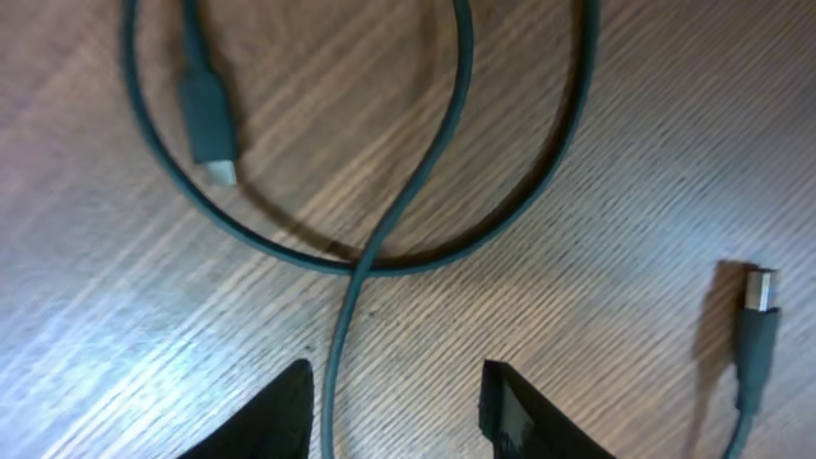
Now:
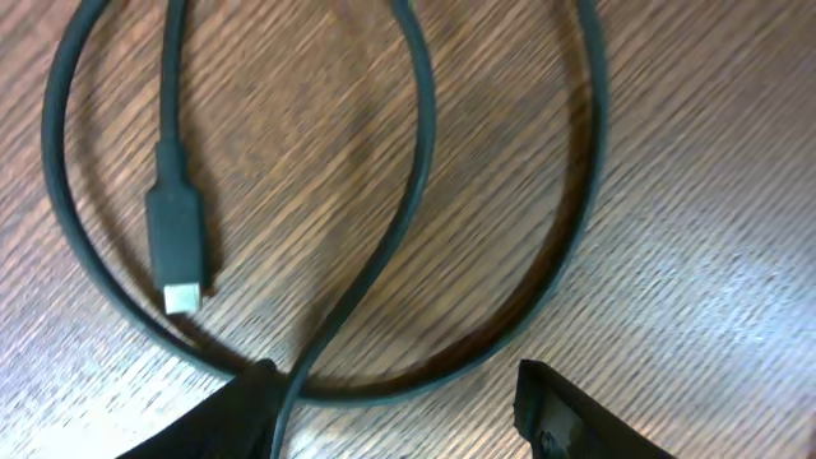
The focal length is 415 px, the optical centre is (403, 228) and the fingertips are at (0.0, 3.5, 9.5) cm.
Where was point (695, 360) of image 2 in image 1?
[614, 243]
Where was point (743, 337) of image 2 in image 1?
[655, 226]
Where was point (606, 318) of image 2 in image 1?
[546, 204]
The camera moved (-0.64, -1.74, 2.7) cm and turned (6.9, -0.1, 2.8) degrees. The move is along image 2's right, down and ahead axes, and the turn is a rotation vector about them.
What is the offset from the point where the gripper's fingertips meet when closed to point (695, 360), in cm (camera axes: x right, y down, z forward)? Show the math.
In image 1: (614, 243)
Lens distortion: small
With the camera's turn undone = (614, 243) rotated by (-6.9, 0.1, -2.8) degrees = (619, 283)
Parallax in y = 283 - 360 = -77 px
Pixels from centre = 283 - 228 = 55 px
Depth = (focal length × move down - pixels from centre × move ahead) / parallax = (415 × (-1.74) - 55 × 2.7) / (-77) = (-722.1 - 148.5) / (-77) = -870.6 / (-77) = 11.3 cm
Right of the camera = (x - centre x) × depth / focal length = (695 - 403) × 11.3 / 415 = 8.0 cm
Down from the camera = (y - centre y) × depth / focal length = (360 - 228) × 11.3 / 415 = 3.6 cm
From the fingertips = (right, down, depth) - fingertips = (8.0, 3.6, 11.3) - (0.0, 3.5, 9.5) = (8.0, 0.1, 1.8) cm
Between the fingers? no
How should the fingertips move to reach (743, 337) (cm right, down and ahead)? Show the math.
In image 1: (655, 226)
Lens distortion: small
With the camera's turn undone = (655, 226) rotated by (-6.9, 0.1, -2.8) degrees = (658, 264)
Parallax in x = 658 - 743 = -85 px
Pixels from centre = 658 - 403 = 255 px
Depth = (focal length × move right - pixels from centre × move ahead) / parallax = (415 × (-0.64) - 255 × 2.7) / (-85) = (-265.6 - 688.5) / (-85) = -954.1 / (-85) = 11.2 cm
Right of the camera = (x - centre x) × depth / focal length = (743 - 403) × 11.2 / 415 = 9.2 cm
Down from the camera = (y - centre y) × depth / focal length = (337 - 228) × 11.2 / 415 = 2.9 cm
From the fingertips = (right, down, depth) - fingertips = (9.2, 2.9, 11.2) - (0.0, 3.5, 9.5) = (9.2, -0.6, 1.7) cm
Between the fingers? no
